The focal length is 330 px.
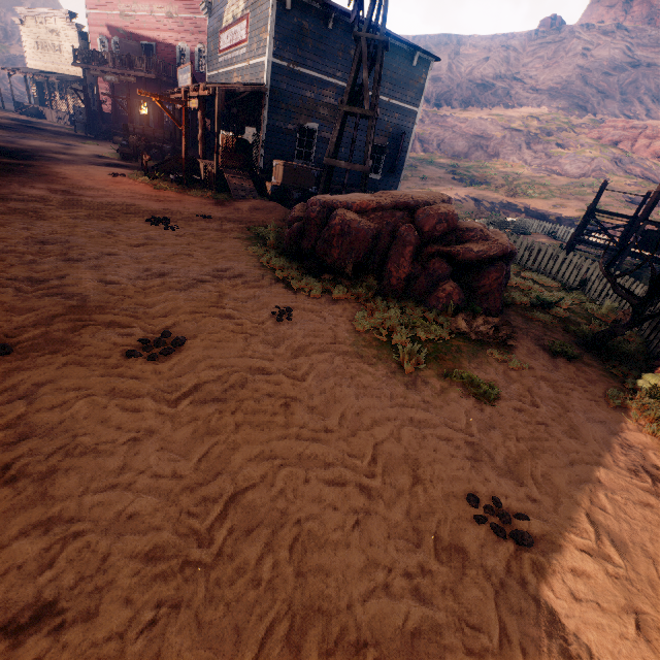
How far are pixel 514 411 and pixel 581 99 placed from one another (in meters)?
74.0

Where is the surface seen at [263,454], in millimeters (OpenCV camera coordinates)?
(-591, 1104, 2932)

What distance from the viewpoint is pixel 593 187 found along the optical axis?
32781 millimetres

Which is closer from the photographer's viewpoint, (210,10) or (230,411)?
(230,411)

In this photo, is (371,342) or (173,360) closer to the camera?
(173,360)

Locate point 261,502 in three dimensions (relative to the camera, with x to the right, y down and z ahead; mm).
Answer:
(-527, 1327, 2535)

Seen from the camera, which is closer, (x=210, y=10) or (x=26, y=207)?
(x=26, y=207)

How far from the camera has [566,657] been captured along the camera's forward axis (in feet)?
6.68

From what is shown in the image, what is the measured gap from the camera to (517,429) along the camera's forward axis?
3.88 meters

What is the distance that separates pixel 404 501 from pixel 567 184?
144 feet

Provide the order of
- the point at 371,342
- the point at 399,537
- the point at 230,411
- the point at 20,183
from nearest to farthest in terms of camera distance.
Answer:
the point at 399,537, the point at 230,411, the point at 371,342, the point at 20,183

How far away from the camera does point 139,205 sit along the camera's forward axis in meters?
9.84

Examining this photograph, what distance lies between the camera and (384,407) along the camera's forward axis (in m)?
3.80

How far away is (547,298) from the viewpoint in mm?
8289

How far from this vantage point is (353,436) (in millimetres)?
3322

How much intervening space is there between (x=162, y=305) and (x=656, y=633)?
5.88 m

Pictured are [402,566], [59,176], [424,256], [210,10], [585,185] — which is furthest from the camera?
[585,185]

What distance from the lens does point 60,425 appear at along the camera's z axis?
2.81 meters

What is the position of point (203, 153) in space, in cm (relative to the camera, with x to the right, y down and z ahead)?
(-587, -822, 1534)

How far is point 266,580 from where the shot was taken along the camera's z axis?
2080 millimetres

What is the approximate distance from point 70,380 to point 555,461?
16.6 feet

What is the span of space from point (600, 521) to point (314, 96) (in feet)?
52.9

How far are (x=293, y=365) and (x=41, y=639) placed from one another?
2.92 m
